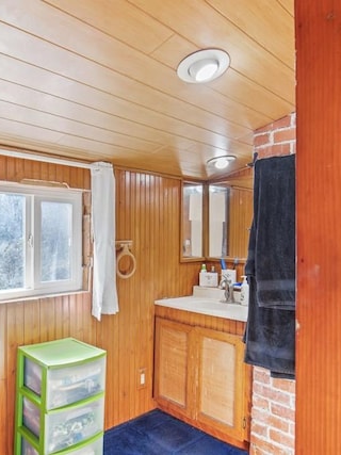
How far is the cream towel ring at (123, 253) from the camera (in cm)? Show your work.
Opposite edges: (126, 240), (126, 279)
Actual span ≈ 28.3 cm
Span in pixels = 279 - 240 = 39 px
Focal length ≈ 340 px
Depth = focal length * actual span / span in pixels = 340 * 28.3 / 39 = 246.7 cm
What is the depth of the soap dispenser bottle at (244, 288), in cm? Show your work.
Opposite edges: (244, 275), (244, 305)
Actual span ≈ 21.8 cm
Span in pixels = 305 - 275 = 30 px
Depth = focal length * actual span / span in pixels = 340 * 21.8 / 30 = 247.1 cm
